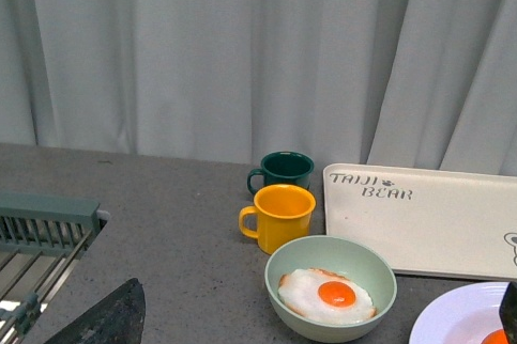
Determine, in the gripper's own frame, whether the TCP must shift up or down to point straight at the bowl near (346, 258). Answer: down
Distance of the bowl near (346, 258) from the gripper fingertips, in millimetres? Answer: roughly 397 millimetres
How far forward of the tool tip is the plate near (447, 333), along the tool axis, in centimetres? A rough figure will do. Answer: roughly 23 centimetres
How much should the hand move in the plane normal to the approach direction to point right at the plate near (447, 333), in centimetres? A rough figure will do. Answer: 16 centimetres to the right; 25 centimetres down
